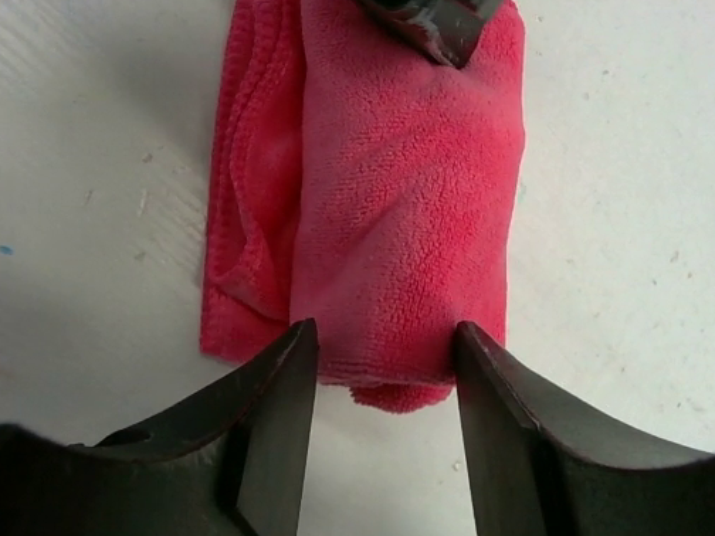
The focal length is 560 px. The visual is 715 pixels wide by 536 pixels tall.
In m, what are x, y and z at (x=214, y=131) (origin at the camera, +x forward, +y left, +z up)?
(0.190, 0.047, 0.046)

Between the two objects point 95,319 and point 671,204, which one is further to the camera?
point 671,204

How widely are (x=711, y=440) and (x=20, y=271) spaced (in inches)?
12.94

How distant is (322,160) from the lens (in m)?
0.154

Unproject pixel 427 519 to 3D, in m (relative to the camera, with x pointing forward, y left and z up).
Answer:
(0.222, -0.028, -0.101)

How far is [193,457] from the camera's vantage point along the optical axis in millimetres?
62

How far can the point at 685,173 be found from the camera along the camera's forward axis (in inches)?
11.20

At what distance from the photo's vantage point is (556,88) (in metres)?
0.251

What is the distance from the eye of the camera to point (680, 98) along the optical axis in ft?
0.932

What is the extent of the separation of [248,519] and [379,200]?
0.087 metres

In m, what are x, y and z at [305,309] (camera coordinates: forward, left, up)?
(0.156, 0.014, -0.012)

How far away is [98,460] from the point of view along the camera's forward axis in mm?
43

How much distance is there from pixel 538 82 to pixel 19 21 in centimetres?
19.8

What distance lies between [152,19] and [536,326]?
19.2cm

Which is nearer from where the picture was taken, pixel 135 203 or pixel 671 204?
pixel 135 203

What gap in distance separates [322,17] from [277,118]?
0.114ft

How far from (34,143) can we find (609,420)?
6.85 inches

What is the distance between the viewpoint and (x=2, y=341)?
0.169m

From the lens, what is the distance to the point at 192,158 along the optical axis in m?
0.190

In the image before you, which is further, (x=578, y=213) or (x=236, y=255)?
(x=578, y=213)

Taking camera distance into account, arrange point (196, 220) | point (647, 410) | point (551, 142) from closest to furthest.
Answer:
point (196, 220) < point (551, 142) < point (647, 410)

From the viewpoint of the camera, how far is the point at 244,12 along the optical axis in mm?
188

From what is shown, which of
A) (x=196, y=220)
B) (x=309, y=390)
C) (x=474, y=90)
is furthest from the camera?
(x=196, y=220)
